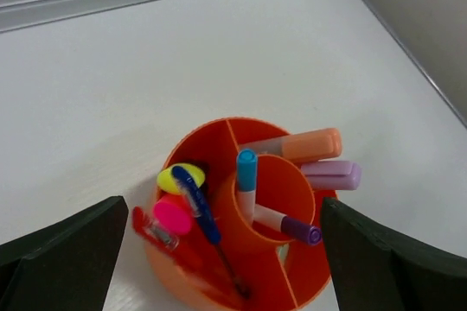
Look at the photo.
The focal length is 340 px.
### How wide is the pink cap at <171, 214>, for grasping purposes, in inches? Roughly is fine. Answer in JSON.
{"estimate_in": 1}

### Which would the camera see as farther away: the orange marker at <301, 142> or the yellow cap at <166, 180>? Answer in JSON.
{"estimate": "orange marker"}

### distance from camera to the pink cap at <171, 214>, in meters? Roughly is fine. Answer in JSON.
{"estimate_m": 0.20}

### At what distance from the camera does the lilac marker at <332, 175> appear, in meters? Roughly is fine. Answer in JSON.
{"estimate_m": 0.26}

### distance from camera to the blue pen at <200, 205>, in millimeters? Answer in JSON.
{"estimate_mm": 208}

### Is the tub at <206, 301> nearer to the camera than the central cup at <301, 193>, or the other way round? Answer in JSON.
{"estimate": "tub"}

